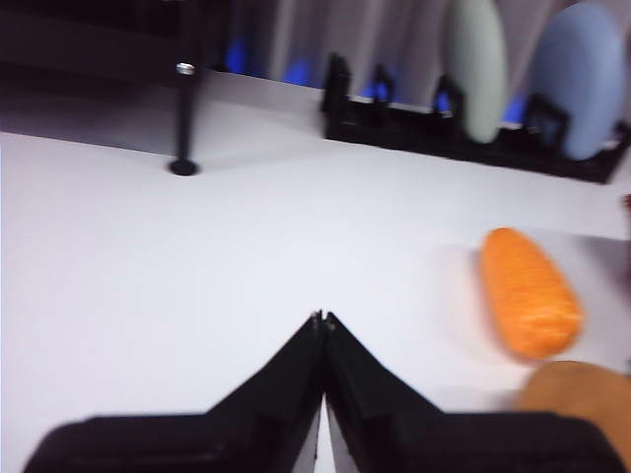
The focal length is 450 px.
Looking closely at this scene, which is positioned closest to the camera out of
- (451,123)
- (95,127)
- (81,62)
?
(81,62)

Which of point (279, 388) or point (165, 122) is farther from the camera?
point (165, 122)

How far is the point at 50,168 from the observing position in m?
0.38

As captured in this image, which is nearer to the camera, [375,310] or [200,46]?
[375,310]

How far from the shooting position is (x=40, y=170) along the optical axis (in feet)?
1.23

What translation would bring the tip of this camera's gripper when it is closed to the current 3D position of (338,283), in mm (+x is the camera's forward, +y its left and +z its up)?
(196, -12, -7)

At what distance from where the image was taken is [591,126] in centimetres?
55.5

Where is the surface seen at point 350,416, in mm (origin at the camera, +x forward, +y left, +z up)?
(83, -5, -33)

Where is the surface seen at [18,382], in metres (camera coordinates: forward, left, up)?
(0.219, 0.149, -0.071)

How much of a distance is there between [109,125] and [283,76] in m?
0.36

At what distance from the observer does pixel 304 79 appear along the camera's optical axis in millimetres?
761

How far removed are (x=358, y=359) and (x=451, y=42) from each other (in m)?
0.56

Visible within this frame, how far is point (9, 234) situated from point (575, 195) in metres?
0.59

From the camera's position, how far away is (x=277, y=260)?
0.34m

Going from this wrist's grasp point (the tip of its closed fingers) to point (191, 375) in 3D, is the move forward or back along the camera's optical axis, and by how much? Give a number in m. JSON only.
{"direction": "forward", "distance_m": 0.108}

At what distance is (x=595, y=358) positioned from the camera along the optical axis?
12.40 inches

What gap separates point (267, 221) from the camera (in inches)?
14.93

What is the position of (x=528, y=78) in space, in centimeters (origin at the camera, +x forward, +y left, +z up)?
(67.7, -31.0, 23.9)

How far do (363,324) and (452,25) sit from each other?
0.42m

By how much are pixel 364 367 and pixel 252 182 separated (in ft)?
1.16

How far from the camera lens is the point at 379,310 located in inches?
12.31

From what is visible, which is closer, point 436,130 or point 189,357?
point 189,357

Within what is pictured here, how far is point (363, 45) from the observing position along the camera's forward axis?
736 mm

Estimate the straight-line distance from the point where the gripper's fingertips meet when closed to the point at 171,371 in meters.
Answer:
0.14

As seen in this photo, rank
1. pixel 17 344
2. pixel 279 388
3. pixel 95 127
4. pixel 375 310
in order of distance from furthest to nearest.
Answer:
pixel 95 127, pixel 375 310, pixel 17 344, pixel 279 388

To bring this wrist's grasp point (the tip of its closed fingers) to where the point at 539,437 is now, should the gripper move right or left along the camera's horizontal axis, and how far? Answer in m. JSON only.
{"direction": "right", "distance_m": 0.026}

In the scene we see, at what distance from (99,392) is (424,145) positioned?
1.545 ft
